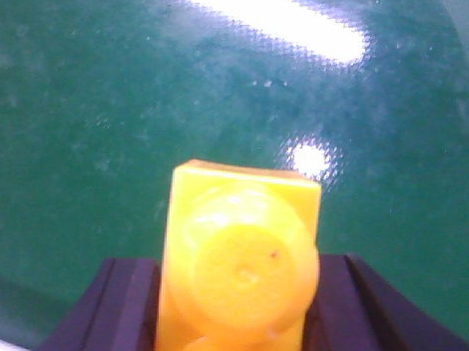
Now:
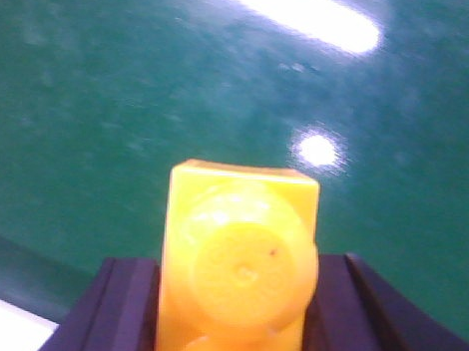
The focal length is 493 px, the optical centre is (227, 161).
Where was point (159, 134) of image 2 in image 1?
[128, 153]
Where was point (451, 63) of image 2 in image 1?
[421, 76]
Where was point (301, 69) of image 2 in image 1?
[272, 86]
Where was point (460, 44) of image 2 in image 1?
[429, 57]
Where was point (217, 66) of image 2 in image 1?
[186, 84]
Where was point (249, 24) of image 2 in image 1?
[219, 42]
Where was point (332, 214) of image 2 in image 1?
hidden
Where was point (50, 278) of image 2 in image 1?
[15, 304]
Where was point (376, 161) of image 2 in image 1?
[348, 175]
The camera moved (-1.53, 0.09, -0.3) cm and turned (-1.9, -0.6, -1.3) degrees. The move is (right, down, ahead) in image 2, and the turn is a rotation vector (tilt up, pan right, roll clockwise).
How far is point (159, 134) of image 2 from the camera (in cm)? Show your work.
Same point in image 1: (128, 153)
Lens distortion: small
Without the rotation = (128, 153) rotated by (1.9, 0.6, 1.3) degrees = (134, 134)
Shift in x = 134 - 159 = -25 px
Pixels from centre = 134 - 227 = -93 px
Depth = (focal length * move right - pixels from centre * move ahead) / shift = (493 * (-1.53) - (-93) * (-0.3)) / (-25) = (-754.29 - 27.9) / (-25) = -782.19 / (-25) = 31.3 cm
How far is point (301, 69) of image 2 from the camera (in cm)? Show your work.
Same point in image 1: (272, 86)
Lens distortion: small
Without the rotation = (272, 86) rotated by (1.9, 0.6, 1.3) degrees = (279, 70)
Shift in x = 279 - 301 = -22 px
Pixels from centre = 279 - 227 = 52 px
Depth = (focal length * move right - pixels from centre * move ahead) / shift = (493 * (-1.53) - 52 * (-0.3)) / (-22) = (-754.29 - (-15.6)) / (-22) = -738.69 / (-22) = 33.6 cm
